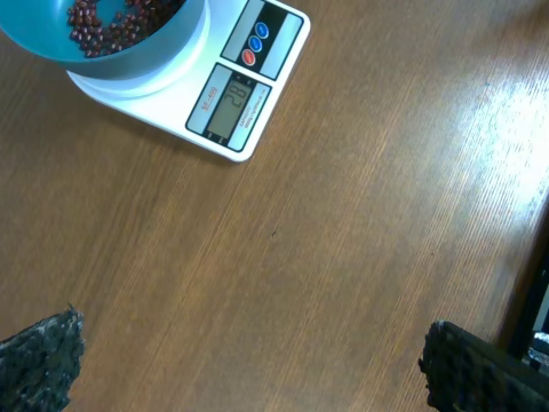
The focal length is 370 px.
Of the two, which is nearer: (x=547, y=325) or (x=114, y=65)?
(x=114, y=65)

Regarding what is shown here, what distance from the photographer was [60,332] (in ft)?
0.272

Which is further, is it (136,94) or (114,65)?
(136,94)

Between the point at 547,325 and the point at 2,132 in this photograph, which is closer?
the point at 547,325

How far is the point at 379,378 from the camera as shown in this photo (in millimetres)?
306

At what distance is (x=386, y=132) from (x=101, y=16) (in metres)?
0.276

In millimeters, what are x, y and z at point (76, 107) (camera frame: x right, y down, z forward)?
(-194, -97, 354)

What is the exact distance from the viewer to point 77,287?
1.066 feet

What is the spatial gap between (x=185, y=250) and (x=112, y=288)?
0.242 feet

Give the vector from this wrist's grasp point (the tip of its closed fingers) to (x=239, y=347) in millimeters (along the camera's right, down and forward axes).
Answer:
(-25, 86, 218)

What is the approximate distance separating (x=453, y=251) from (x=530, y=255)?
63mm

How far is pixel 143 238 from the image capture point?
1.084ft

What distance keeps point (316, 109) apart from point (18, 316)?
0.329 metres

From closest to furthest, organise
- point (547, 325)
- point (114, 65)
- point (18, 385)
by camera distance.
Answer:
point (18, 385)
point (114, 65)
point (547, 325)

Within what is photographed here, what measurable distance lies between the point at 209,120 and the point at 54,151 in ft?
0.518

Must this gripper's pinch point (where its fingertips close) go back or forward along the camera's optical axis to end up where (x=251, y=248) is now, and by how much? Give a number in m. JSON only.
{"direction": "forward", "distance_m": 0.231}

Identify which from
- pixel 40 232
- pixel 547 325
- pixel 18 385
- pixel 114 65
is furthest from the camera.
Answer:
pixel 40 232

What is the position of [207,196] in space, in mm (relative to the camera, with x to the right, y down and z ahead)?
(-61, -9, 335)

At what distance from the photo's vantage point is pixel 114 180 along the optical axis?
13.40 inches

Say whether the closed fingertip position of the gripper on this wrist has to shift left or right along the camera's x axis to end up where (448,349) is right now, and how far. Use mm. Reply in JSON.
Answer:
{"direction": "right", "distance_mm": 47}

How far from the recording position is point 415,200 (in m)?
0.329

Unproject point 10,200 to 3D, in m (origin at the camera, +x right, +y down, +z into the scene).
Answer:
(-0.251, -0.005, 0.341)

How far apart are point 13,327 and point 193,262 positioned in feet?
0.571

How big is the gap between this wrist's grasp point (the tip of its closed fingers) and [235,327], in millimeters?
233

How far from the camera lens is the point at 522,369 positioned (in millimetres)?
71

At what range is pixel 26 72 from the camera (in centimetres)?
36.2

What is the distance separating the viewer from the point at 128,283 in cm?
32.4
